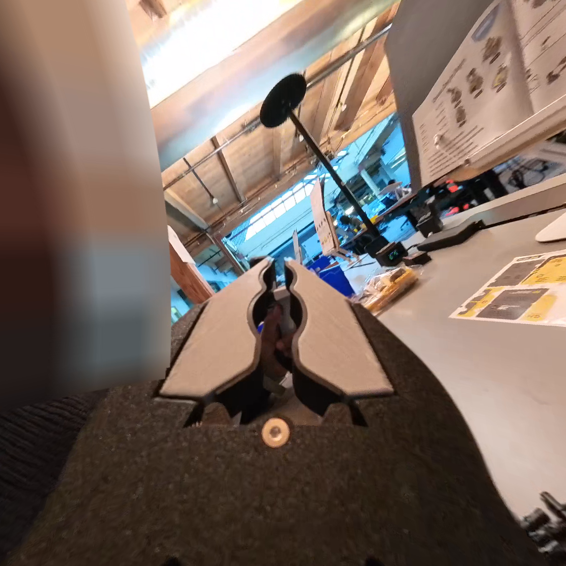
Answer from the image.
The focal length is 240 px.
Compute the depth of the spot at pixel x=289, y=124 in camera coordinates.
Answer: roughly 485.8 cm
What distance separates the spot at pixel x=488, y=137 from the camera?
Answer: roughly 28.3 cm
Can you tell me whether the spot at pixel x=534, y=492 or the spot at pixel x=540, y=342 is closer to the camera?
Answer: the spot at pixel x=534, y=492
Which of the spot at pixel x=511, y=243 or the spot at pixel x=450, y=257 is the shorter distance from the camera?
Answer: the spot at pixel x=511, y=243
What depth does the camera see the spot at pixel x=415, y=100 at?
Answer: roughly 39.5 cm
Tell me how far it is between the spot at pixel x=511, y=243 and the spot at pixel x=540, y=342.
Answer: roughly 24.4 cm
